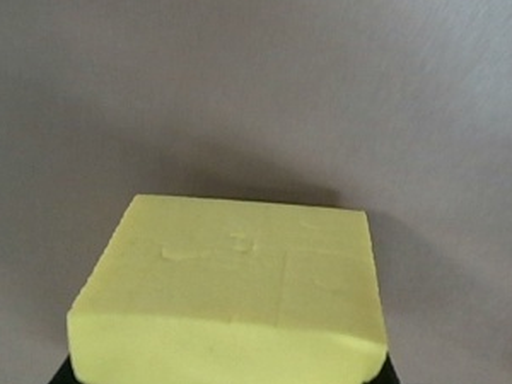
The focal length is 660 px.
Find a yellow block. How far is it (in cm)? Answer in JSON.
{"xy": [227, 328], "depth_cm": 12.6}
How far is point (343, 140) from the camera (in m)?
0.19
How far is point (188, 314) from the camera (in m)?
0.13
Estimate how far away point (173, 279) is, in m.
0.14
